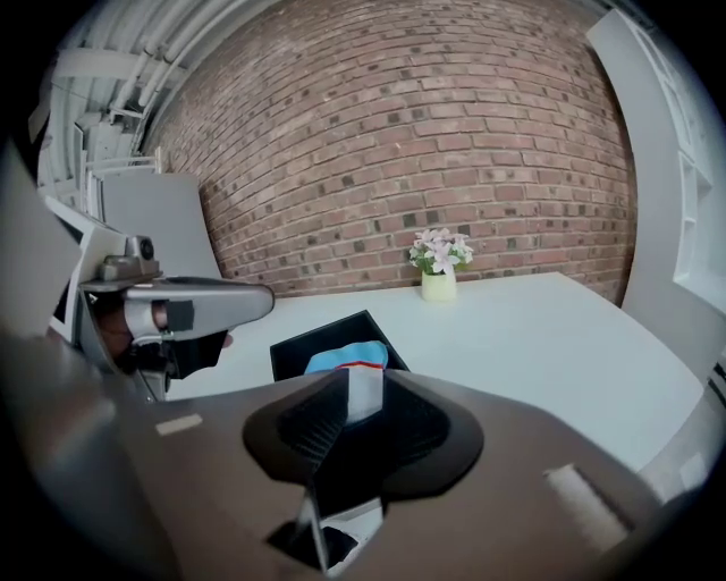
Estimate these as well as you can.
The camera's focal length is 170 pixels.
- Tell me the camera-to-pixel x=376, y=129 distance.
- 43.7 cm
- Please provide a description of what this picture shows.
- A wide-angle view from a gripper shows a white table against a brick wall, with a black open container holding something blue, a potted arrangement of pale pink and white flowers, and another gripper-like device at the left.
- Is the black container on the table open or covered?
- It is open.
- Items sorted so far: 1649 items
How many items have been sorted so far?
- 1649 items.
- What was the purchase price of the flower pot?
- The photo cannot show its price.
